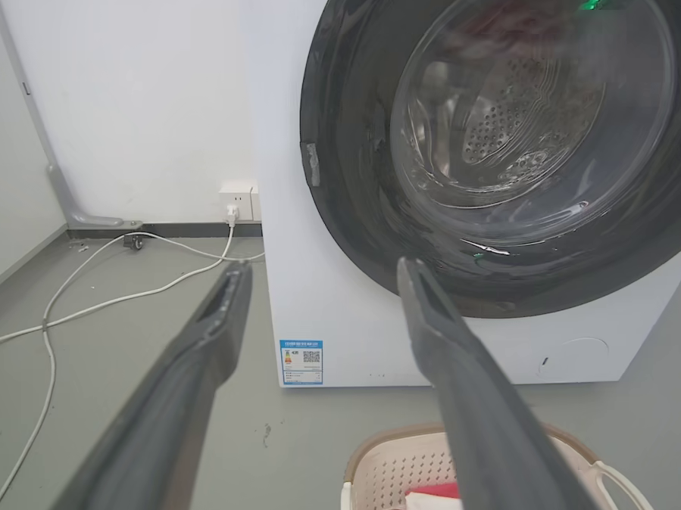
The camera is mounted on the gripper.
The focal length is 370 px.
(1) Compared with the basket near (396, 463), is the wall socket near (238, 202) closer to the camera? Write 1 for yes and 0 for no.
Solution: 0
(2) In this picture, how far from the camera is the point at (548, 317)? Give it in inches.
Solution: 22.7 inches
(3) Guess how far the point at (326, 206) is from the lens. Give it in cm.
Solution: 42.9 centimeters
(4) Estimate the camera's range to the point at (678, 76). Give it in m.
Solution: 0.367 meters
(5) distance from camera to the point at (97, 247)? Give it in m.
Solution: 1.146 meters
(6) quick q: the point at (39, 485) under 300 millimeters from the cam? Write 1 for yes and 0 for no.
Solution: 0
